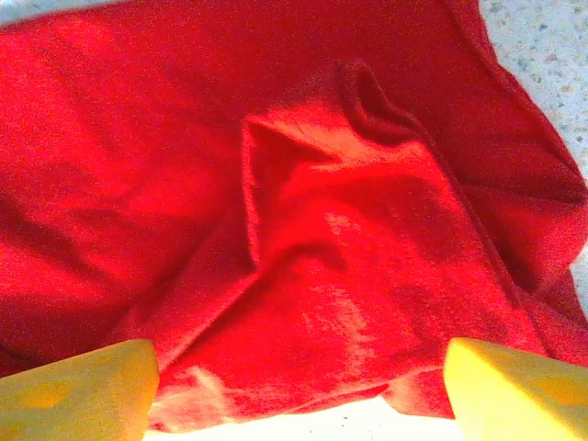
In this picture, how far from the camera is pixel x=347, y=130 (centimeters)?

11.9 cm

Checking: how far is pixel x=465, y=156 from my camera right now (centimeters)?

14.6 cm

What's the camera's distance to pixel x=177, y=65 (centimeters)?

15.0 cm

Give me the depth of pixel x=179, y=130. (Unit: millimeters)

157 mm

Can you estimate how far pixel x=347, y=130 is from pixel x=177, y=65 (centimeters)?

8.2 cm

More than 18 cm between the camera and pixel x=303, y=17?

No

